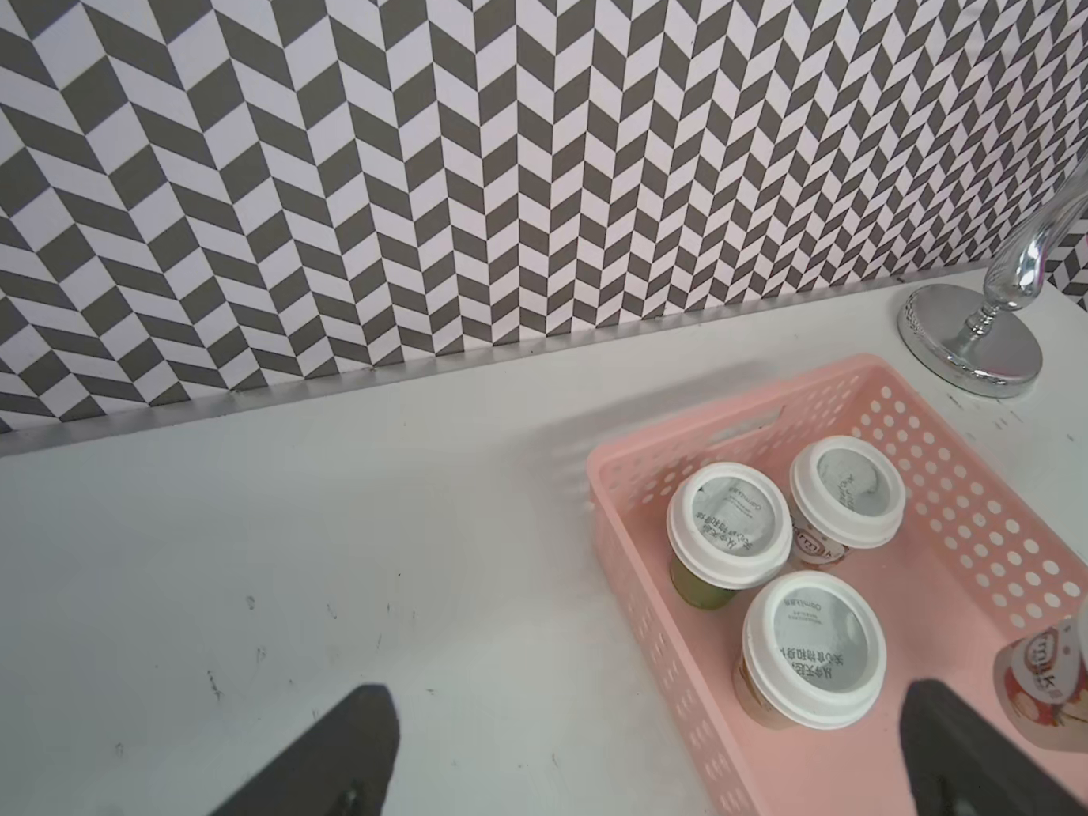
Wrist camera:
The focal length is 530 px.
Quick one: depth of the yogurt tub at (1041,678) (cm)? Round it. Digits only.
26
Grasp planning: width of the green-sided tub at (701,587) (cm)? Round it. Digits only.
7
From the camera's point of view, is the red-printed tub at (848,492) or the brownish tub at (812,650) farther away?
red-printed tub
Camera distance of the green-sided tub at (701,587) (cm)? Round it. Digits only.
33
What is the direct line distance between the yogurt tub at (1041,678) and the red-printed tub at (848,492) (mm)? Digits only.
124
